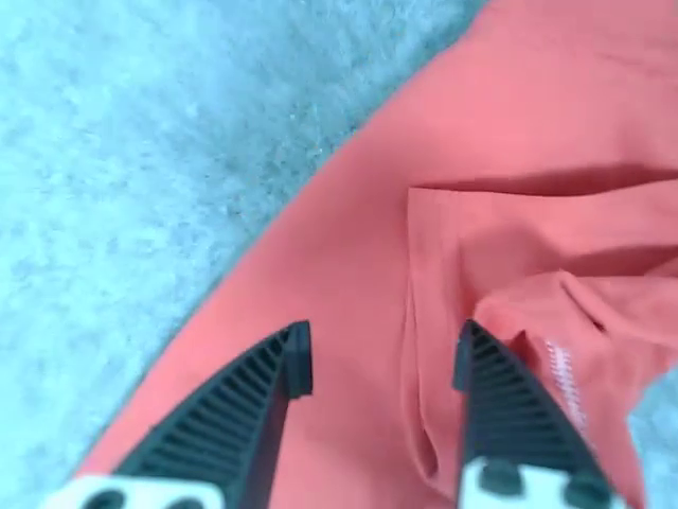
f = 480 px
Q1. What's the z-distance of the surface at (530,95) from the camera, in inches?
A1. 6.2 in

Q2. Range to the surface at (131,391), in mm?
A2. 201 mm

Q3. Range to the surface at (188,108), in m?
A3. 0.189 m

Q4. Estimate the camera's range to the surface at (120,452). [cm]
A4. 20.3 cm

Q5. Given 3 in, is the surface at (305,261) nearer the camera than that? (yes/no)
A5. no

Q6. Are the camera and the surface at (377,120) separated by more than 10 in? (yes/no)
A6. no

